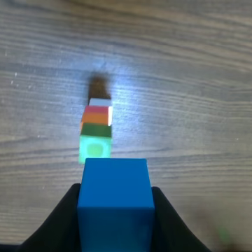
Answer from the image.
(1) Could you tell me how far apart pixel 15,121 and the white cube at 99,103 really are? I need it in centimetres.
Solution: 11.0 cm.
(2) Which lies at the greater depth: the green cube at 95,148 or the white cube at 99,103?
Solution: The white cube.
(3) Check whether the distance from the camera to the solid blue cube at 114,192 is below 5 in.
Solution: Yes.
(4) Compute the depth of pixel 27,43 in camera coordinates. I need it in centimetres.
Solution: 24.3 cm.
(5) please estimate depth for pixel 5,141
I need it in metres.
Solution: 0.288 m.
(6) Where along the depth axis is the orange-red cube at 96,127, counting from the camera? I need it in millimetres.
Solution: 200 mm.
